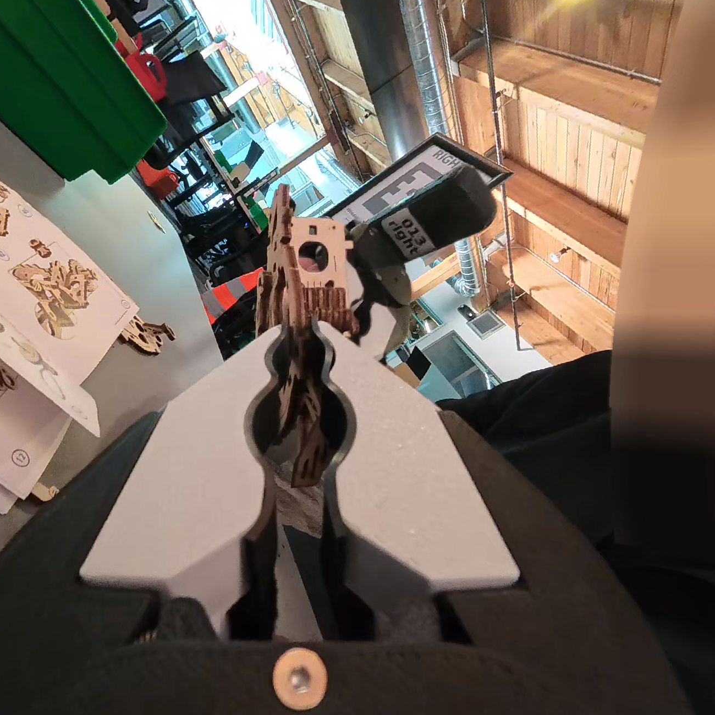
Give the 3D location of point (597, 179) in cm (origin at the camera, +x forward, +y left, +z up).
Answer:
(420.6, -202.4, 153.7)

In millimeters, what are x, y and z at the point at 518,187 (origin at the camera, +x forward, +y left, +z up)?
(4856, -1585, 1726)

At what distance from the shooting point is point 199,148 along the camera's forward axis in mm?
4572

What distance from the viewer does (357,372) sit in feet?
0.353

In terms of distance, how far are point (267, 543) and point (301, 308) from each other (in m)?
0.089

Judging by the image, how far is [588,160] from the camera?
4.176 meters

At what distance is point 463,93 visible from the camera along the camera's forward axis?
462.7cm

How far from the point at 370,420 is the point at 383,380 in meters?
0.016

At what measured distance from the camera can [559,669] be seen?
56 mm

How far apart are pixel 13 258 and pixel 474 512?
24.4 cm

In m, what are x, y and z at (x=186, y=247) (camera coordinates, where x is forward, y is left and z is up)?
(4.360, 1.780, 1.118)

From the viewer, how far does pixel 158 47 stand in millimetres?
2316

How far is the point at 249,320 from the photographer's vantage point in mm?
1960

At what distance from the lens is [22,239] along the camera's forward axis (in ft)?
0.710

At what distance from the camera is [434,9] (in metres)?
3.623
